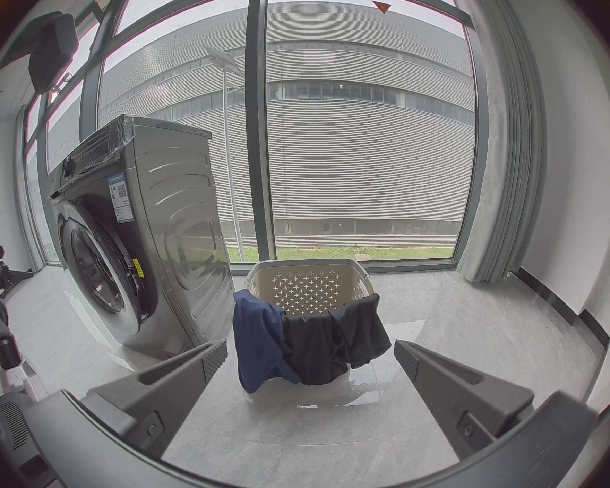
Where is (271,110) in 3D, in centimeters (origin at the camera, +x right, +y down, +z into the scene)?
(-18.8, -75.4, 87.2)

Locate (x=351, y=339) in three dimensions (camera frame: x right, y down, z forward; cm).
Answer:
(12.1, 24.8, 42.5)

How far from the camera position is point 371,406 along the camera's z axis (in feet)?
1.433

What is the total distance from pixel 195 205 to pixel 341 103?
0.927 metres

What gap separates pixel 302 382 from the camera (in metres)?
0.496

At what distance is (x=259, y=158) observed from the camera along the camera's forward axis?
83.7cm

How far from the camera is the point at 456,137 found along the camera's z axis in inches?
34.97

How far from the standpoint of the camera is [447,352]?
1.872ft

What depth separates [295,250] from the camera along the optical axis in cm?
122.4

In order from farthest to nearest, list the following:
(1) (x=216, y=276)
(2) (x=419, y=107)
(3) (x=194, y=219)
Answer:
(2) (x=419, y=107)
(1) (x=216, y=276)
(3) (x=194, y=219)

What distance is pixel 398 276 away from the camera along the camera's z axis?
1136 mm

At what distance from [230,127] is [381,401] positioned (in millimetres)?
1430

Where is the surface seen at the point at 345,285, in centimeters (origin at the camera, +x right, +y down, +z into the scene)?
(15.8, 16.2, 67.7)

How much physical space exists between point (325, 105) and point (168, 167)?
0.881 metres

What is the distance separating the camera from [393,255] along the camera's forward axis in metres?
1.244

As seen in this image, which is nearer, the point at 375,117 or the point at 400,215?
the point at 375,117

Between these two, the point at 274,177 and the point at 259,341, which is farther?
the point at 274,177

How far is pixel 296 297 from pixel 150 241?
0.543 metres

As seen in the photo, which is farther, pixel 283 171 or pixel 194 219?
pixel 283 171

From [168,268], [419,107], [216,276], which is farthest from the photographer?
[419,107]

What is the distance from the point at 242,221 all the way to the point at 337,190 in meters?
0.621

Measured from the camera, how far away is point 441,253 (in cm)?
124.0

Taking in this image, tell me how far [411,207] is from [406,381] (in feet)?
3.342
